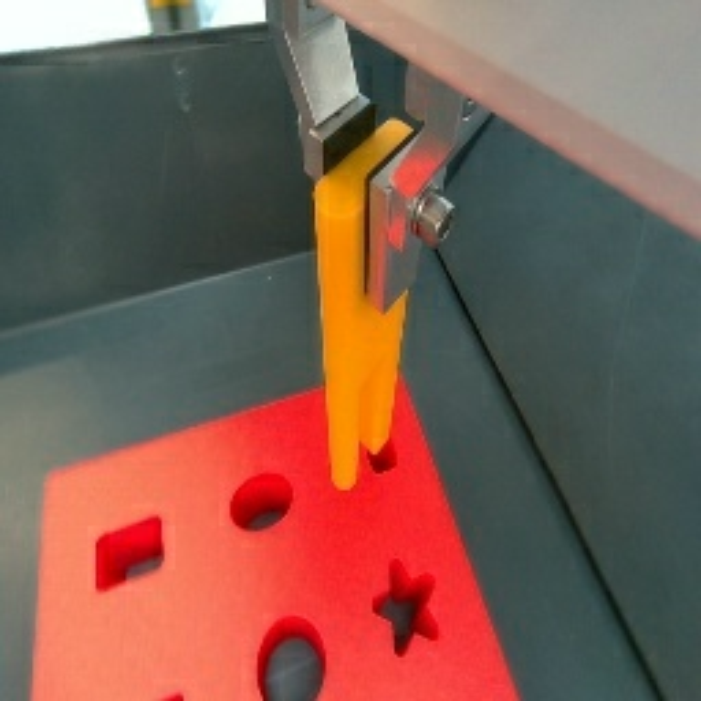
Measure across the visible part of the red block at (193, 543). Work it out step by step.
Actual size ≈ 23.7 cm
Endpoints: (42, 543), (461, 543)
Apparent size = 461 − 42 = 419 px
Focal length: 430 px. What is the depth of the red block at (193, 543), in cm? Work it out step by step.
Depth = focal length × actual size / apparent size = 430 × 23.7 / 419 = 24.3 cm
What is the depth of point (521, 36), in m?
0.06
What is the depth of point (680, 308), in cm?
28.3
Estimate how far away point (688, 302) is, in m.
0.28
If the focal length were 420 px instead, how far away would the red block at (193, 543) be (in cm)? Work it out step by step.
Depth = focal length × actual size / apparent size = 420 × 23.7 / 419 = 23.8 cm
